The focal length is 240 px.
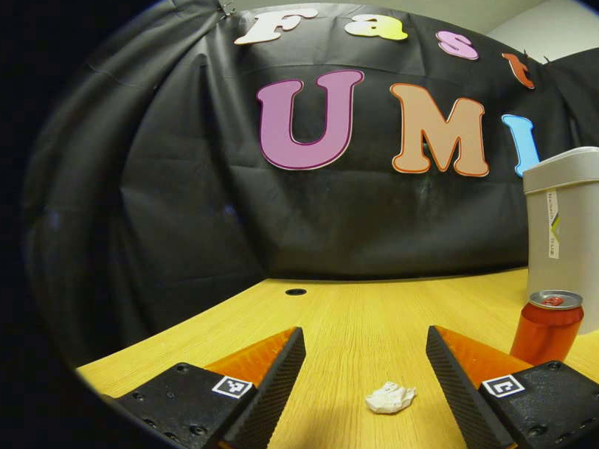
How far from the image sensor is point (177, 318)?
54.2 cm

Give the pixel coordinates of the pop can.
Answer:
(547, 328)

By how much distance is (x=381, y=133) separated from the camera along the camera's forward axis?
1.740 feet

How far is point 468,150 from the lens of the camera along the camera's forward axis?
50.0 centimetres

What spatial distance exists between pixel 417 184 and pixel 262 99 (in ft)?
1.64

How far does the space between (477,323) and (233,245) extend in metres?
0.62

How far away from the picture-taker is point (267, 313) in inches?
16.92

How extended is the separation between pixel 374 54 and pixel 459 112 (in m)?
0.33

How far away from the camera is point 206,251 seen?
62.5cm

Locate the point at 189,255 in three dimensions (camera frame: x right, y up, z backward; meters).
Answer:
(-0.307, -0.090, -0.593)

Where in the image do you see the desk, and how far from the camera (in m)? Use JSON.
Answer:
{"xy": [352, 311], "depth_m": 0.407}

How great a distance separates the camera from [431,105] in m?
0.50

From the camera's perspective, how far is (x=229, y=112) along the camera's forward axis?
1.904 ft

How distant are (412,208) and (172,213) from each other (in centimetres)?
62.5

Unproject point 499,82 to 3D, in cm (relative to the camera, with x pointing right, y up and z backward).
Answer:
(66.0, 61.6, -46.8)

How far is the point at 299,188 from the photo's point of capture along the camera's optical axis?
0.60m

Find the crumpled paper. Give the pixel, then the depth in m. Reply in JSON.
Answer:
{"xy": [390, 397], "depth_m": 0.146}
